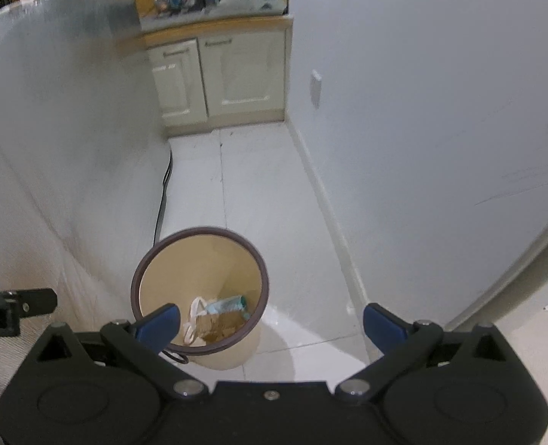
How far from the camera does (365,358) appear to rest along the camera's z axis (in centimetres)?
60.8

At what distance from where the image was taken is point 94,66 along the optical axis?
0.464 m

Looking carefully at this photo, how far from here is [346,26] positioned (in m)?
0.506

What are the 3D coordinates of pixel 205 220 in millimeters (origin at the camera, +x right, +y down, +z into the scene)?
(-217, -9, 891)

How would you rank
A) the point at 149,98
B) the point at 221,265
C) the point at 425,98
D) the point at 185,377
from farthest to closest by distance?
the point at 149,98, the point at 221,265, the point at 425,98, the point at 185,377

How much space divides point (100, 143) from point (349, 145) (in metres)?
0.570

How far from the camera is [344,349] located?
0.625 m

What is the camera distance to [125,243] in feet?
2.037

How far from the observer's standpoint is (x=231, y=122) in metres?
1.231

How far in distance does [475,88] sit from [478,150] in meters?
0.073

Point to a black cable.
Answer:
(164,199)

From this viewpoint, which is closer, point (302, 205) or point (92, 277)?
point (92, 277)

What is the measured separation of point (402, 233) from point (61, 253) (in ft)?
1.923

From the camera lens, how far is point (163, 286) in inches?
21.55

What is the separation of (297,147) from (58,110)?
2.953 feet

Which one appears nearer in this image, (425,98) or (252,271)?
(425,98)

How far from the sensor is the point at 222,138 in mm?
1198

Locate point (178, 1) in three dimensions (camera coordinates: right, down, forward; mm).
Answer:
(-416, -972, 907)
